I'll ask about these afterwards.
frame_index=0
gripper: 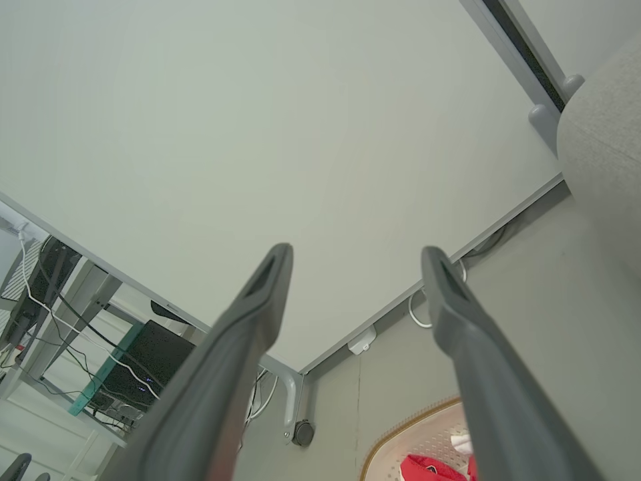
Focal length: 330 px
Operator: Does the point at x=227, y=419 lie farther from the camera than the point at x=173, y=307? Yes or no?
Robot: No.
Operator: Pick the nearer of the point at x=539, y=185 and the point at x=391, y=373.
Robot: The nearer one is the point at x=539, y=185.
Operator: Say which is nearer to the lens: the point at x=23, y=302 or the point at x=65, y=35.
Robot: The point at x=65, y=35 is closer.
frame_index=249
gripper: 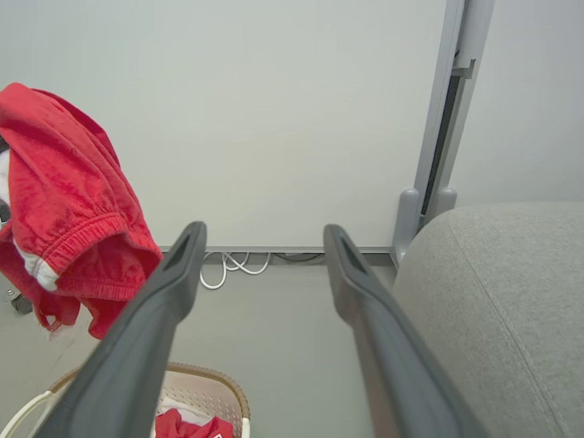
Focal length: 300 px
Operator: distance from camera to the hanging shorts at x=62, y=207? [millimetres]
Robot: It's roughly 168 mm from the lens.
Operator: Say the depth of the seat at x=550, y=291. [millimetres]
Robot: 269 mm, roughly.
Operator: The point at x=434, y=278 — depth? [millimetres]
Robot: Close to 364 mm.
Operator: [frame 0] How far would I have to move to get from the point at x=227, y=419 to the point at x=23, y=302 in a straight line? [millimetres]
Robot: My estimate is 1409 mm.
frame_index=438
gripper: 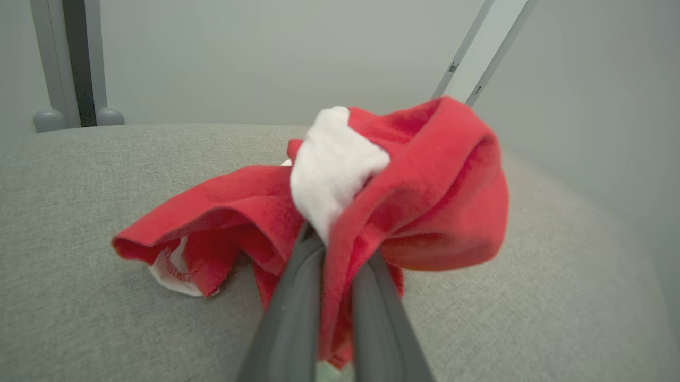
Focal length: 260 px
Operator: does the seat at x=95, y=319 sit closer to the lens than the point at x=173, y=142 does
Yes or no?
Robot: Yes.
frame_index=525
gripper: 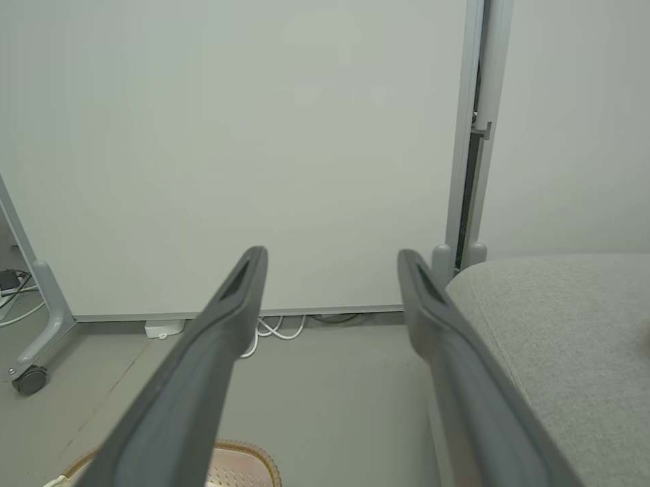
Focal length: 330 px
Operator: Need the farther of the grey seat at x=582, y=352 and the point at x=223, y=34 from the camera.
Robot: I think the point at x=223, y=34.
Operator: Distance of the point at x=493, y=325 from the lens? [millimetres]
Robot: Its depth is about 356 mm.
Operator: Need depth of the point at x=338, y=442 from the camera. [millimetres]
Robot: The camera is 599 mm from the point at x=338, y=442.
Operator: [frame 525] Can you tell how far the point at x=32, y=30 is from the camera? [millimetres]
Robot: Roughly 581 mm from the viewpoint.
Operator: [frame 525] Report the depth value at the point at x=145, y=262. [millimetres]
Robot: Around 787 mm.
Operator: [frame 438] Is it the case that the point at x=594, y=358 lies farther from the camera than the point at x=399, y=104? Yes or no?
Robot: No.
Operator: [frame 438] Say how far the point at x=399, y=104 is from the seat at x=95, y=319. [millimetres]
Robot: That's roughly 1010 mm.
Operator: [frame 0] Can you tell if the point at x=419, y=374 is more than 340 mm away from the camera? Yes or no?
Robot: Yes.
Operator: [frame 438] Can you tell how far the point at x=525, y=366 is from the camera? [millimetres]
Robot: About 153 mm from the camera.
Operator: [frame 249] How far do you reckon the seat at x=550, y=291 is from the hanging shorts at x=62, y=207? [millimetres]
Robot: Roughly 384 mm.
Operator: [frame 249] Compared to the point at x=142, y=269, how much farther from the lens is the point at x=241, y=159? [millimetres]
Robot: Around 431 mm deeper.
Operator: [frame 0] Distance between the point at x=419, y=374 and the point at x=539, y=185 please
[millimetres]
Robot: Close to 513 mm.
